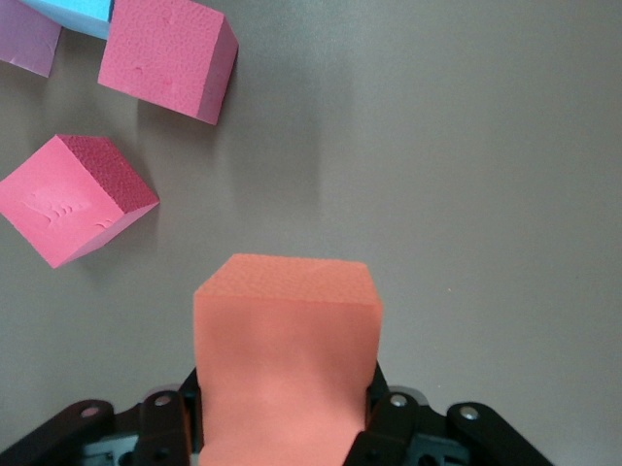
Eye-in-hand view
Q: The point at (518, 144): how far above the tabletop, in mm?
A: 0
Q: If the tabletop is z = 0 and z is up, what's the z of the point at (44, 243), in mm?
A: 60
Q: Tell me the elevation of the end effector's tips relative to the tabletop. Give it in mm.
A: 147
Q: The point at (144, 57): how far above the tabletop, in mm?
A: 60
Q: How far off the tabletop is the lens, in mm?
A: 294
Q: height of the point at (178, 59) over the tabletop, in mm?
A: 60
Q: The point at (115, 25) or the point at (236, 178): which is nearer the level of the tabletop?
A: point at (236, 178)
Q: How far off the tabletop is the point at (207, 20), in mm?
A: 60
